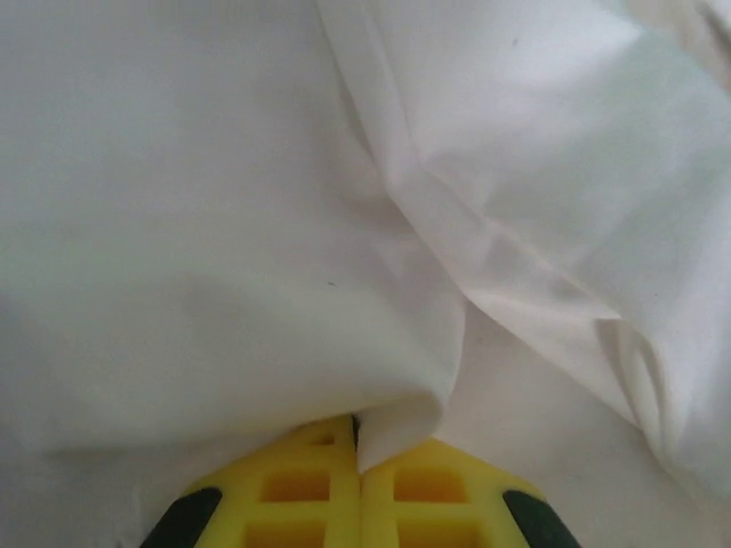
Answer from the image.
How far off is point x=307, y=320 from whoever took this picture (centimeters)? -> 8.7 cm
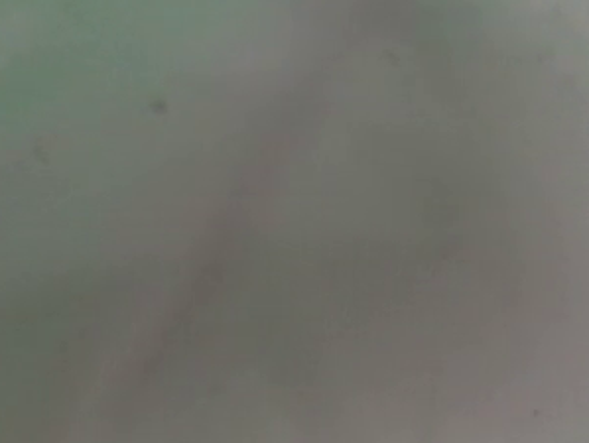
How far off is point x=168, y=103 from whoever took this picture (centimeters)? -> 15.1 cm
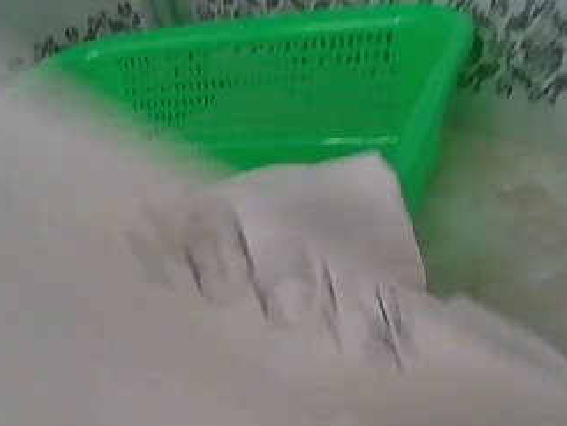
How far off is point x=287, y=78 from whoever took this picture (centimeters)? -> 55.0 cm
